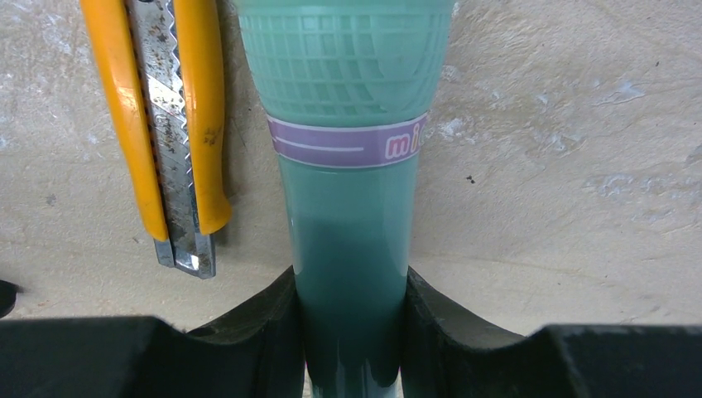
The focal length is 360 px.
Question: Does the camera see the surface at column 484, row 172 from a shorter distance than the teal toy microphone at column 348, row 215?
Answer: No

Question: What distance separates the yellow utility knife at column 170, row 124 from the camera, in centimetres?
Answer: The yellow utility knife at column 170, row 124 sits about 9.8 centimetres away.

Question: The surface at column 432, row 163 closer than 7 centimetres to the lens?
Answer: No

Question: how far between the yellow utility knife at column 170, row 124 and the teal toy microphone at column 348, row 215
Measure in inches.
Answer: Just about 2.2 inches.

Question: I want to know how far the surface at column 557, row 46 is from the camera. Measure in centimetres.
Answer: That's 10.5 centimetres.

